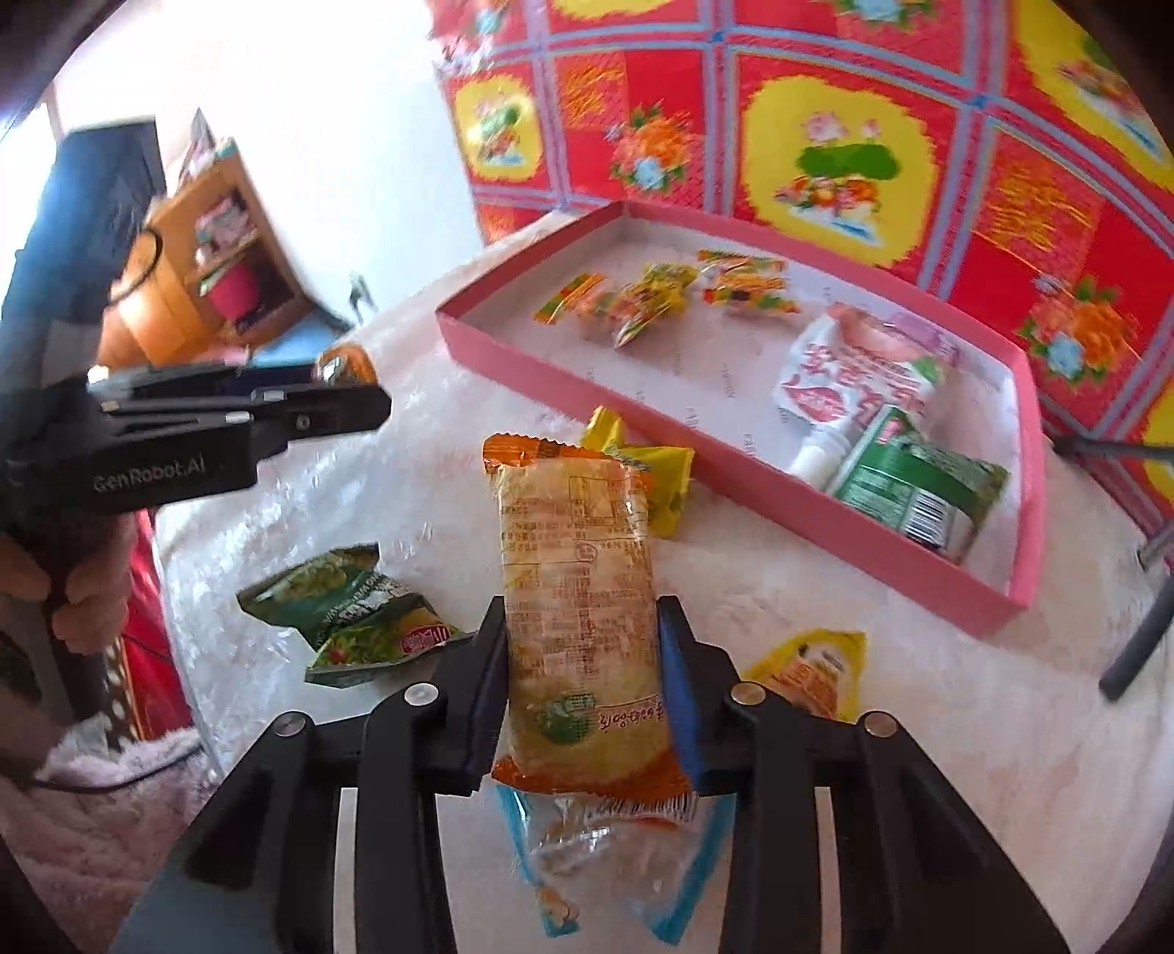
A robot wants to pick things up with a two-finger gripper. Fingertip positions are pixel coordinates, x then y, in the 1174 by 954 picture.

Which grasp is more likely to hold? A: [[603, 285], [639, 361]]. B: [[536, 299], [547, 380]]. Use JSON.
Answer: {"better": "A", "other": "off_balance"}

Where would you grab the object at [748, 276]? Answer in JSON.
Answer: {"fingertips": [[634, 277], [691, 342]]}

